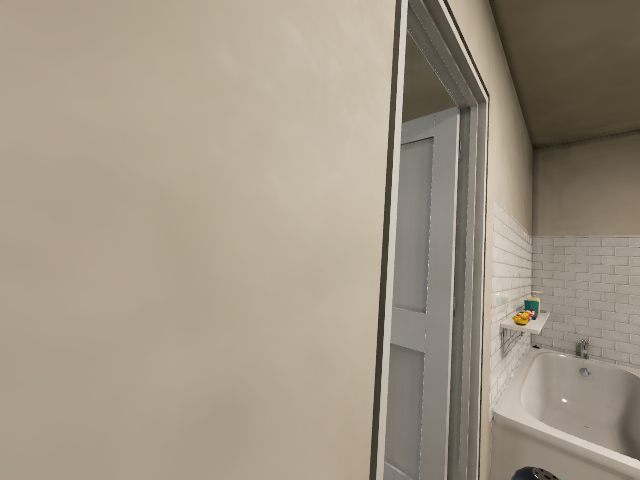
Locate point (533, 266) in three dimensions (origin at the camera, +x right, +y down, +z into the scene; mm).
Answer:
(2072, 257, 2529)

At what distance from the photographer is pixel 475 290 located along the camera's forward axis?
114.4 centimetres

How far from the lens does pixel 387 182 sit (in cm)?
57.0

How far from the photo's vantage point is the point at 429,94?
6.271 ft

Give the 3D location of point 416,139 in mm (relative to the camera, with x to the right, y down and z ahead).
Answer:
(501, -522, 1353)

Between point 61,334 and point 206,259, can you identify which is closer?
point 61,334

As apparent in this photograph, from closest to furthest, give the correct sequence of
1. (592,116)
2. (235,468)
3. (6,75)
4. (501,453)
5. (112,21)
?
(6,75) < (112,21) < (235,468) < (501,453) < (592,116)

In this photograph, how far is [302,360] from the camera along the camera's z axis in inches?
14.78

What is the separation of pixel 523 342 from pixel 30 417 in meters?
2.78

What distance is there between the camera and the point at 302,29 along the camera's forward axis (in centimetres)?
37.4

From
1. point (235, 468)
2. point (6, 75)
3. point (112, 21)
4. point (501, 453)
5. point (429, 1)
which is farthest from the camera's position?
point (501, 453)

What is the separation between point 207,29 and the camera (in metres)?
0.28

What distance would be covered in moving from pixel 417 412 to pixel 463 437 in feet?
0.64

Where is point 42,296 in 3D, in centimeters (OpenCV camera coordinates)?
(-20.3, 4.1, 19.1)

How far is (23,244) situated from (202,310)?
143 millimetres

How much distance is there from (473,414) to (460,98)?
1.38m

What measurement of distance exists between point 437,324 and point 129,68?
1.31 metres

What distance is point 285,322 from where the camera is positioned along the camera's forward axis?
35.3 cm

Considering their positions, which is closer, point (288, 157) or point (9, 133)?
point (9, 133)

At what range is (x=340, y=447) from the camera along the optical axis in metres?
0.44

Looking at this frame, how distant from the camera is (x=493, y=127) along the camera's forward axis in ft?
4.25

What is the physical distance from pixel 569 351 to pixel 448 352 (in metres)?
2.06

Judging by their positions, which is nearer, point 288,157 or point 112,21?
point 112,21
